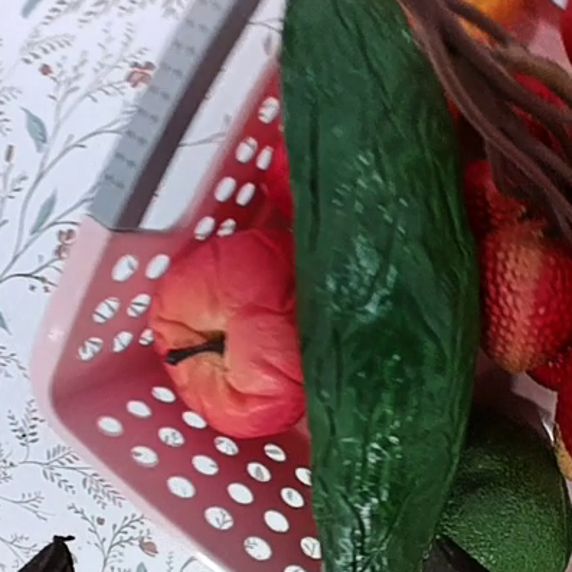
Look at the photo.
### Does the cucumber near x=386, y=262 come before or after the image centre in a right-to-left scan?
before

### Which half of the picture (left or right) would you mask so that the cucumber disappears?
right

